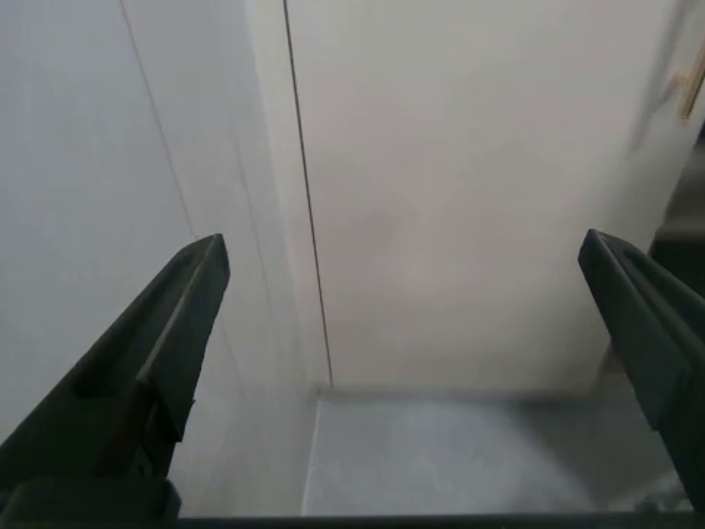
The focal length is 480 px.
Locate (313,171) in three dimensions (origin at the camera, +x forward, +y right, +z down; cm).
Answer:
(51.1, -4.1, -9.9)

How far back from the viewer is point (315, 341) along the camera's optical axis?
0.673 metres

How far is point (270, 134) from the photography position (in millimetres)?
485

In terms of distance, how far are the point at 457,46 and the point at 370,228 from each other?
0.214 meters

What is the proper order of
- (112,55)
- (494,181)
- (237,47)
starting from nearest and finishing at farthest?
1. (112,55)
2. (237,47)
3. (494,181)

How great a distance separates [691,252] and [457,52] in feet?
1.228

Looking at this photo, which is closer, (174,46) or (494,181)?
(174,46)

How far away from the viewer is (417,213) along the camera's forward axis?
1.759 ft

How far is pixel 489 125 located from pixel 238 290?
0.290 metres

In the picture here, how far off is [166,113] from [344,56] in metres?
0.228

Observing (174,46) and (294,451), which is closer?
(174,46)

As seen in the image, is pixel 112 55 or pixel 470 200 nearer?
pixel 112 55

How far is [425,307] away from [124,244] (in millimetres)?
456

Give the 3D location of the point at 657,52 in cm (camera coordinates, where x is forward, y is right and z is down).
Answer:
(41.3, 27.4, -19.1)

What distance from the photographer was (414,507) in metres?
0.688

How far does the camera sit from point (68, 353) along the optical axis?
7.32 inches

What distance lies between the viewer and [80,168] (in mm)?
189

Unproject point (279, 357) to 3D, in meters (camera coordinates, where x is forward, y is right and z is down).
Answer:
(0.529, -0.080, 0.103)

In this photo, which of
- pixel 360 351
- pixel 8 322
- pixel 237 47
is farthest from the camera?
pixel 360 351

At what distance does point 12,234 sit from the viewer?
0.158 meters

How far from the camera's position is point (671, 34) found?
40.4 cm

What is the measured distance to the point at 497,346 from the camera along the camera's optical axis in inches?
26.17

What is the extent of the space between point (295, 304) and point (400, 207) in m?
0.189
